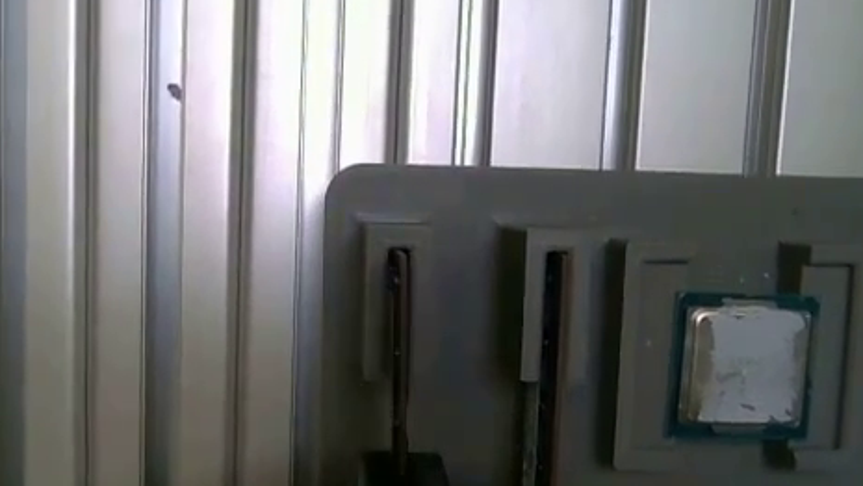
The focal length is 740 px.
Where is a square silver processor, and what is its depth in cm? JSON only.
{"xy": [747, 349], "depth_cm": 17.7}
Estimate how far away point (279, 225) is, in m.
0.19
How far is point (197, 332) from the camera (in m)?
0.19
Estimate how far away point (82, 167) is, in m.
0.19
